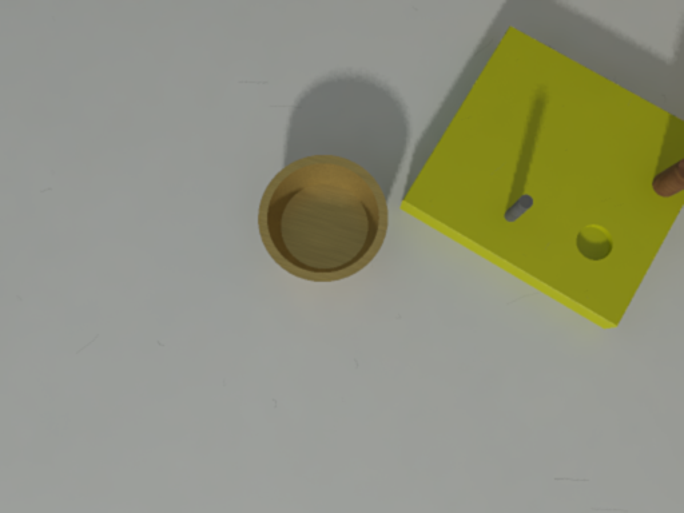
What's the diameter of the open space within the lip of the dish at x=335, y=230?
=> about 2in
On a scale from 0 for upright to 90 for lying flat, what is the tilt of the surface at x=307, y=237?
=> about 90°
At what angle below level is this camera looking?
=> about 80°
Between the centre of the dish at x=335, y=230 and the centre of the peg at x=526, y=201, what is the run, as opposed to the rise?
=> about 3in
